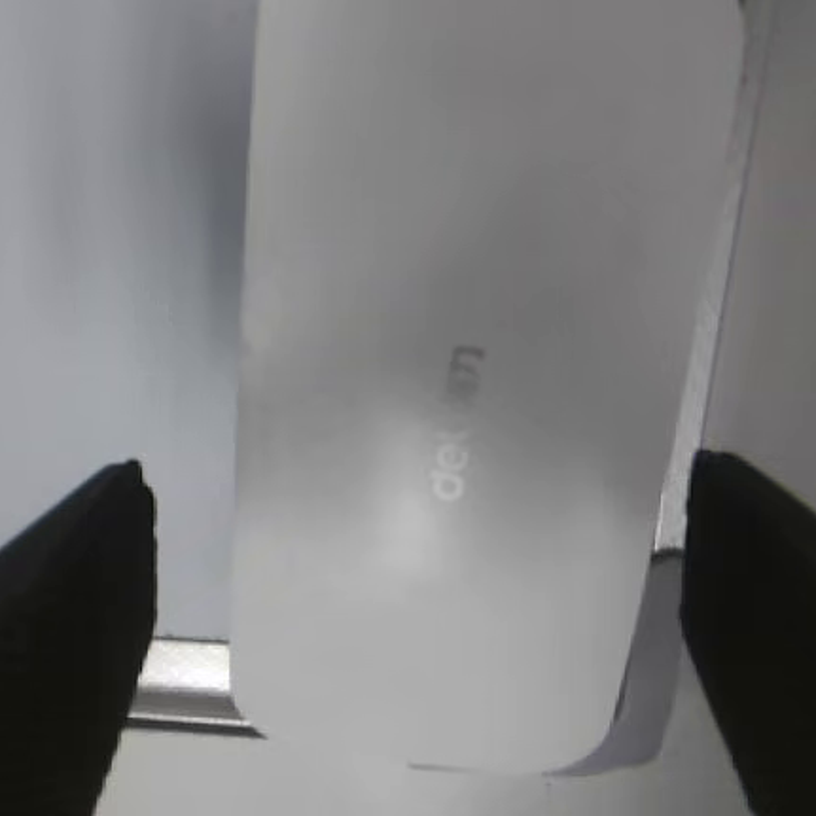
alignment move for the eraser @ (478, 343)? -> 0.010 m right, 0.015 m up
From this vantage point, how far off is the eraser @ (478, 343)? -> 0.135 m
